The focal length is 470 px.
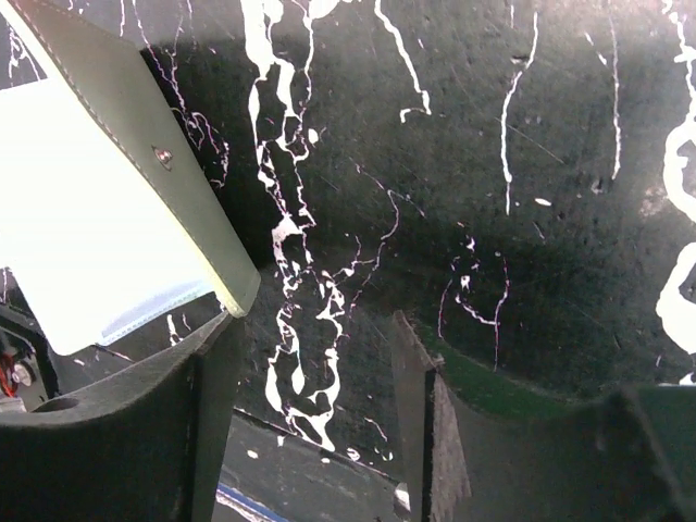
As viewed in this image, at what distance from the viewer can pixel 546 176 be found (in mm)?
136

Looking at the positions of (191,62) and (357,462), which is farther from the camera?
(357,462)

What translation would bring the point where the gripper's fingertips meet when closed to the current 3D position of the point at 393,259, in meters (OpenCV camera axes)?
(0.027, -0.020, 0.021)

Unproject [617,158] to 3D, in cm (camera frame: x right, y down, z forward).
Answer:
(7.2, -2.7, 12.6)

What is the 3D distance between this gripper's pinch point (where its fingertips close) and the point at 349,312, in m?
0.04

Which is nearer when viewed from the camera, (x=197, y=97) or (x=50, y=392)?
(x=197, y=97)

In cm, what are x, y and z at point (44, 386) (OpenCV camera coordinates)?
(-23.3, 9.6, 35.2)

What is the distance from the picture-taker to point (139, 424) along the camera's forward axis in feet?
0.24

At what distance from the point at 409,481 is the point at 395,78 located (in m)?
0.12

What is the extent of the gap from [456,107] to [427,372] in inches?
3.29

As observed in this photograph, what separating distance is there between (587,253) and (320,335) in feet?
0.35

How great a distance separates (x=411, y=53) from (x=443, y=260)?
66mm

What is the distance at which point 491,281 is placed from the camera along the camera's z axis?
155mm

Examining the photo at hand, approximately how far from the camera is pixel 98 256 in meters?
0.18

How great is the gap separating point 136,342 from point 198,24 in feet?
0.59

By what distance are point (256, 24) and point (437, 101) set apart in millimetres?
71

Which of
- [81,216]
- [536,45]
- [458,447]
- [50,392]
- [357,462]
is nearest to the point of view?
[458,447]

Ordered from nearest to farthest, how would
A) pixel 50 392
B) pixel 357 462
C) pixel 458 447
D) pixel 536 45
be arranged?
pixel 458 447 → pixel 536 45 → pixel 357 462 → pixel 50 392

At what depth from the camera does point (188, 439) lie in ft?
0.32

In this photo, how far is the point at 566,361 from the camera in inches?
6.00

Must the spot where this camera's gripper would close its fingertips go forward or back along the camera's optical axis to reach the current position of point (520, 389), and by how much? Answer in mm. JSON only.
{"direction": "back", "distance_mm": 66}

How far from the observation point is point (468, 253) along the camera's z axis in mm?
155

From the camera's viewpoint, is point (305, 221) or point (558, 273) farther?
point (305, 221)

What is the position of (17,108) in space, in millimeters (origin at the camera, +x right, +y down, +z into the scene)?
(-121, -56, 169)

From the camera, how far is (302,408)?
0.22 metres

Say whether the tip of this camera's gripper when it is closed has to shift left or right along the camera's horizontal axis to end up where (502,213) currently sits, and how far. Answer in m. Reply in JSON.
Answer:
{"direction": "right", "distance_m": 0.058}

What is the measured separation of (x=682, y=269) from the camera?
0.420 feet
